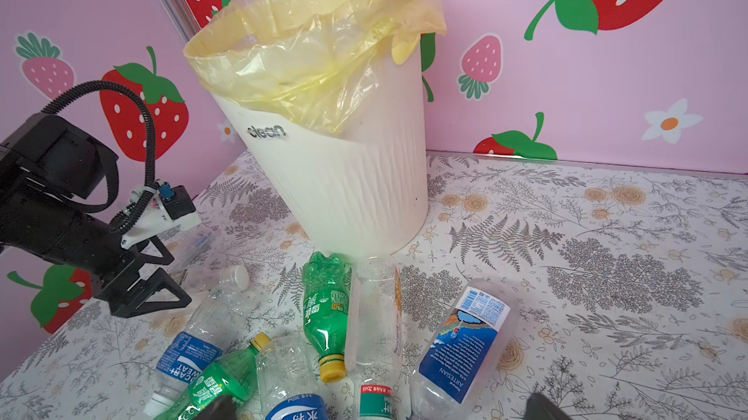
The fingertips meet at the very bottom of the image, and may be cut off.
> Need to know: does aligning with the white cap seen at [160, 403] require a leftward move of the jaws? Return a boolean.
true
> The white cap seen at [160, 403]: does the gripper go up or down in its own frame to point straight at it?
down
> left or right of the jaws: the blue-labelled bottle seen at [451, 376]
right
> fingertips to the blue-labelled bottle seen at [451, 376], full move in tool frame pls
right: 6.9 cm, down: 14.0 cm, forward: 13.2 cm
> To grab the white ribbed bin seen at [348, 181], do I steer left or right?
left
